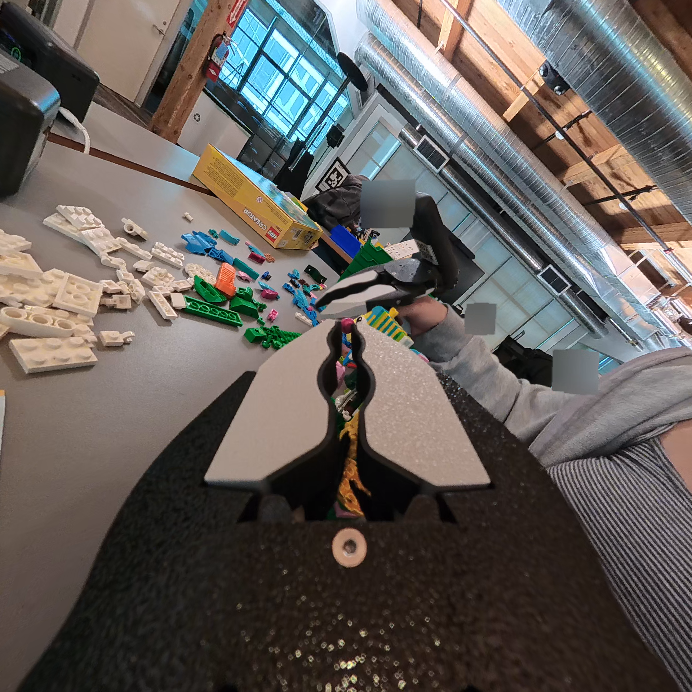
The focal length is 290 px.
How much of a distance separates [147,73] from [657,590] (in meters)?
5.765

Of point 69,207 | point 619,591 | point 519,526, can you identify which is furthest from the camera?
point 619,591

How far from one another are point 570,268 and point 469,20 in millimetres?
3760

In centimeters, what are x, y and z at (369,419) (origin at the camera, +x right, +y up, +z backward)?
(0.6, -2.0, -7.9)

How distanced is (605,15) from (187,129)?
4.113 m

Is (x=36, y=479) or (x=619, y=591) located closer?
(x=36, y=479)

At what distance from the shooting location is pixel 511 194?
15.588 feet

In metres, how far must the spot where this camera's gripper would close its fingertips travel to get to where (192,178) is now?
0.511

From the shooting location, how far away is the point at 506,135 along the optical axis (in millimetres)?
3930

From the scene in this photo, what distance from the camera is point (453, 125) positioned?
456.5cm

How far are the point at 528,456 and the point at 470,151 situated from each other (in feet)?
19.263

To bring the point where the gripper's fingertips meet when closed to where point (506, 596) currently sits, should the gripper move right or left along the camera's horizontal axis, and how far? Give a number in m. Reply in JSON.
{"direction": "right", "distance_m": 0.024}

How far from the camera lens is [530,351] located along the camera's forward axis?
260.9 centimetres

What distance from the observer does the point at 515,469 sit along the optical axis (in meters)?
0.067

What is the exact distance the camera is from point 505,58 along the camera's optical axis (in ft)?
11.705

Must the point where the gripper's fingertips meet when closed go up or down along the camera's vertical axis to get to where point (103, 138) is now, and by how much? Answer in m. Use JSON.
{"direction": "up", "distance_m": 0.239}

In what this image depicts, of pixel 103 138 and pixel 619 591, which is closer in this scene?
pixel 619 591

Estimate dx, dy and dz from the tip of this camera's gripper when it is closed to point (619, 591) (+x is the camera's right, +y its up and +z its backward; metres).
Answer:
(0.224, -0.211, -0.095)

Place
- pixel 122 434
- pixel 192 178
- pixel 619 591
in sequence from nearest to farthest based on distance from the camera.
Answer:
pixel 122 434 < pixel 619 591 < pixel 192 178

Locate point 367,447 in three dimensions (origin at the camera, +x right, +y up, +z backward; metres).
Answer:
(0.005, -0.025, -0.071)

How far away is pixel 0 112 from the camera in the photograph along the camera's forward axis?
5.78 inches

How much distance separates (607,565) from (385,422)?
0.326m

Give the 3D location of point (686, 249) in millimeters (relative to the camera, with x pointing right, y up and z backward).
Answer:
(4088, 1162, -3487)

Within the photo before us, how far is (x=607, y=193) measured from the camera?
4.017 metres

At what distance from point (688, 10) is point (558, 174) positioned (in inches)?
103.09

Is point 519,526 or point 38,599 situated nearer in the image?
point 519,526

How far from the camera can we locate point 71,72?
0.285 meters
